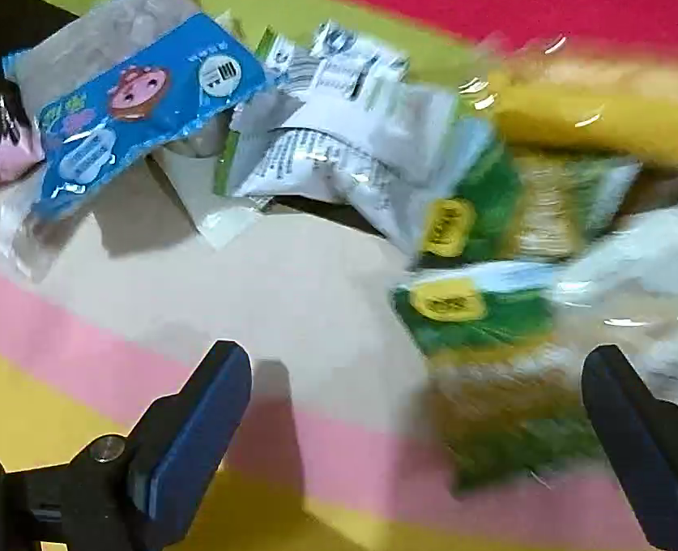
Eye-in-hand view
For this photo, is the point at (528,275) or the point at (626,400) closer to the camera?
the point at (626,400)
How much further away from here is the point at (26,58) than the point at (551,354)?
21 mm
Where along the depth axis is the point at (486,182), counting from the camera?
136 mm
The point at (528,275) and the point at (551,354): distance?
24 mm
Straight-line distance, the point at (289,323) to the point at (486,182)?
69 mm
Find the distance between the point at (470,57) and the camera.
168 mm
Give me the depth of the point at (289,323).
143 mm
